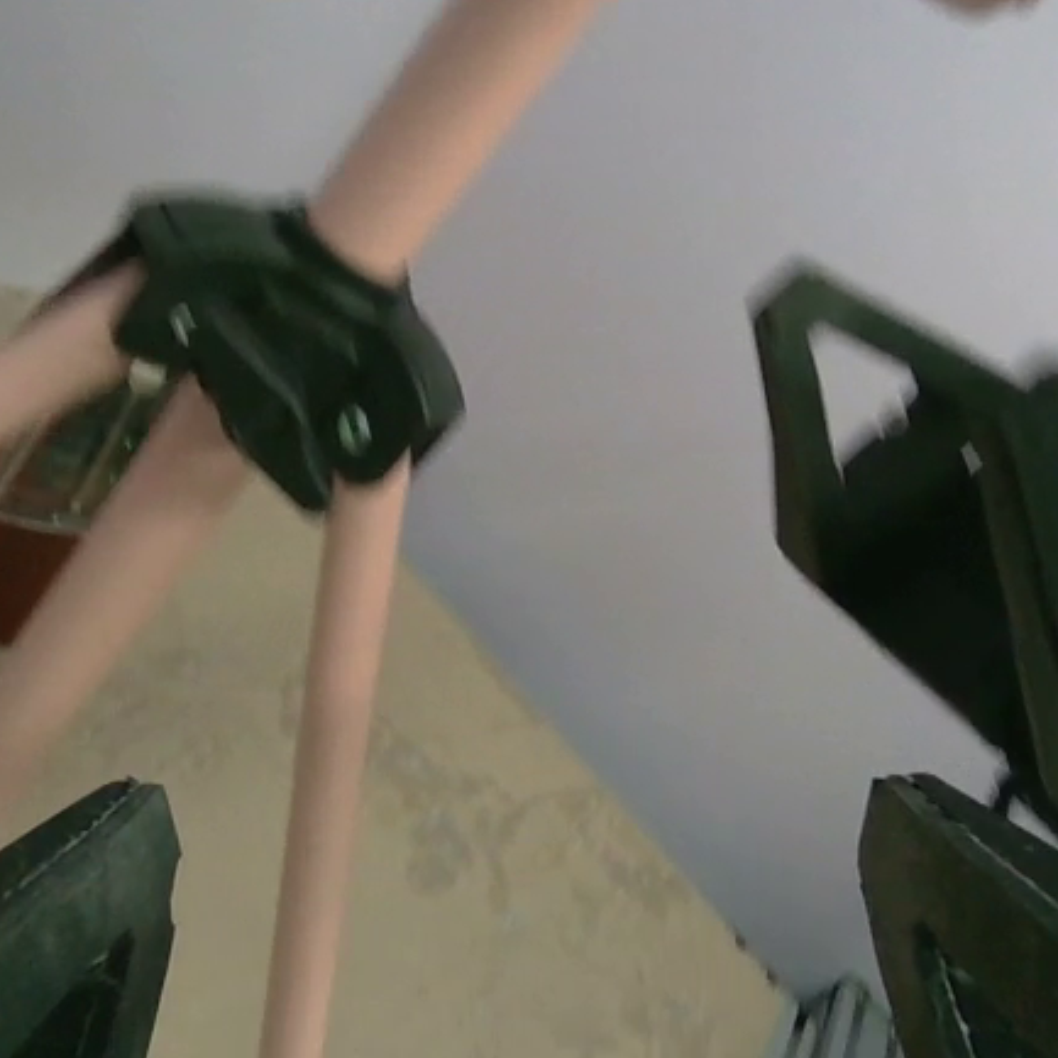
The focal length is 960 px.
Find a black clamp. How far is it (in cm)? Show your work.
Location: (318, 362)
Edges: (135, 203), (424, 459)
Span in the image = sqrt((424 - 135)^2 + (459 - 203)^2) = 386 px
True span: about 6.1 cm
Depth = focal length * true span / span in the image = 960 * 6.1 / 386 = 15.2 cm
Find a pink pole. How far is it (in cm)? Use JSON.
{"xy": [57, 362], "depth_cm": 15.0}
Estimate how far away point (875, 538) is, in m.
0.22
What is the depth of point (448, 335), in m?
0.80
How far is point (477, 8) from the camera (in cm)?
14.8
